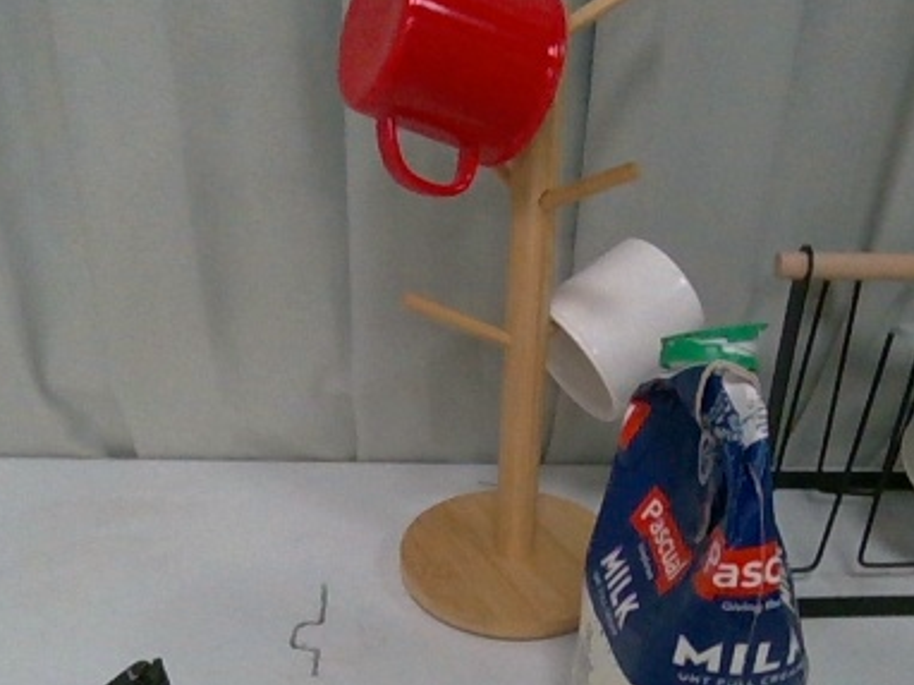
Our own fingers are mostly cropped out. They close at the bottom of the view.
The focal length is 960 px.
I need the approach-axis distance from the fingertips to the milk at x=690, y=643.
Approximately 14.6 cm.
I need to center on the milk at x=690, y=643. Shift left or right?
For the milk at x=690, y=643, it's right.
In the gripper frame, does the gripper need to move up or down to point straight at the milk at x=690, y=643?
You'd move down.
